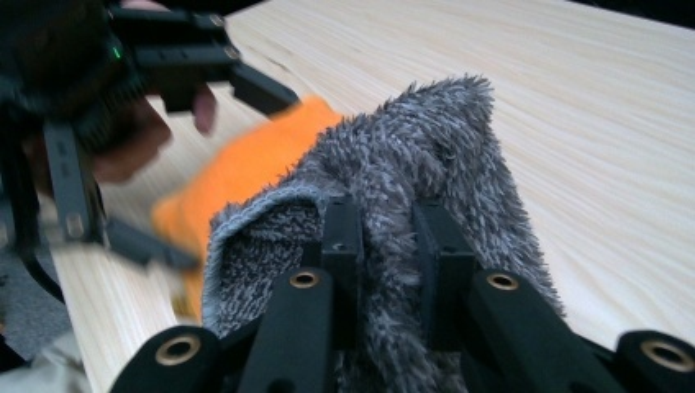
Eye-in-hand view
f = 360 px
Q1. Say the depth of the point at (x=617, y=31).
[A] 0.38 meters
[B] 0.60 meters
A1. [A] 0.38 meters

Q2. Which sits further from the lens, the point at (x=35, y=138) or the point at (x=364, y=63)?
[A] the point at (x=364, y=63)
[B] the point at (x=35, y=138)
A2. [A] the point at (x=364, y=63)

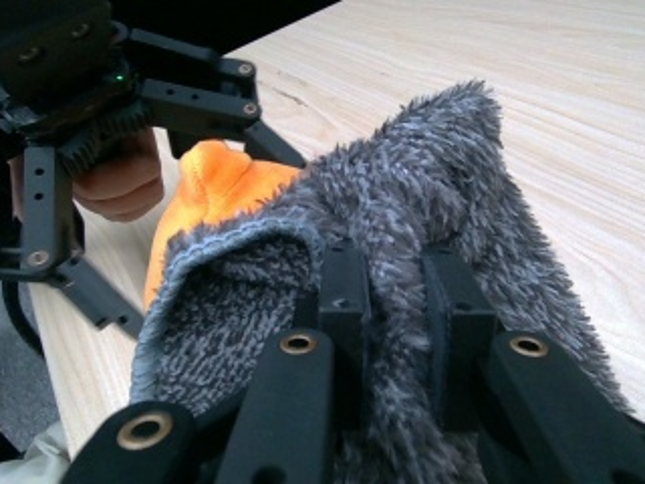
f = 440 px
Q3. Say the depth of the point at (x=83, y=366).
[A] 0.06 meters
[B] 0.25 meters
[C] 0.12 meters
[D] 0.03 meters
A3. [B] 0.25 meters

Q4. Which sits further from the lens, the point at (x=359, y=87) or the point at (x=525, y=269)?
[A] the point at (x=359, y=87)
[B] the point at (x=525, y=269)
A4. [A] the point at (x=359, y=87)

